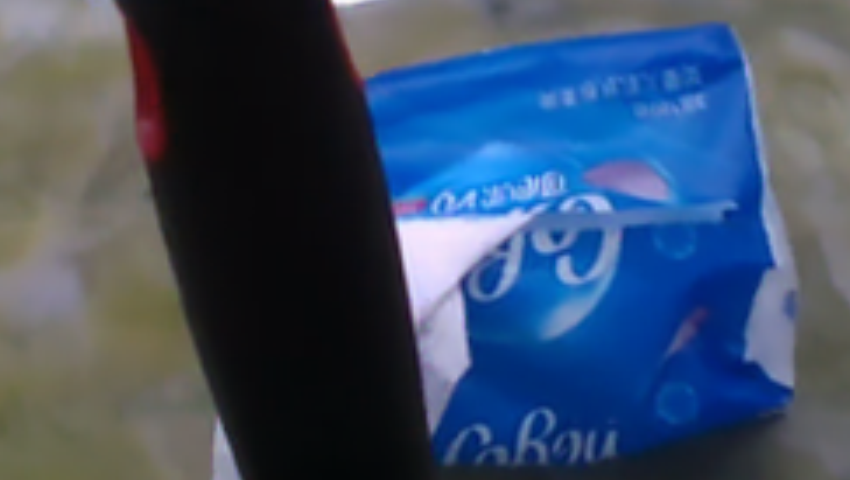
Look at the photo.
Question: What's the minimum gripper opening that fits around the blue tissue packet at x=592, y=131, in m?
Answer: 0.076 m

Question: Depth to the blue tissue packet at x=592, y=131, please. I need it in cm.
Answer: 39.6 cm

